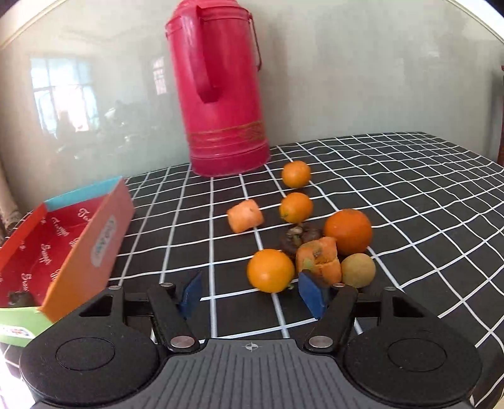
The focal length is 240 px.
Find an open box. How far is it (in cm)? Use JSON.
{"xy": [91, 233], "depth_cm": 18.0}
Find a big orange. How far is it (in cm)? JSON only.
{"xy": [348, 231], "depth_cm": 17.2}
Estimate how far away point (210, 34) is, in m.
0.257
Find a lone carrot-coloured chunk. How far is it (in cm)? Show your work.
Position in the image: (245, 215)
Edges: (229, 224), (259, 209)
Size in the image = sqrt((259 - 229)^2 + (224 - 209)^2) = 34 px
Actual size ≈ 3.4 cm
Depth = focal length * actual size / size in the image = 240 * 3.4 / 34 = 24.0 cm
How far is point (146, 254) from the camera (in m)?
0.228
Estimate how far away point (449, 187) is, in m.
0.254
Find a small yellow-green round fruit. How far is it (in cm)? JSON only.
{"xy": [358, 266], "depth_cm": 15.1}
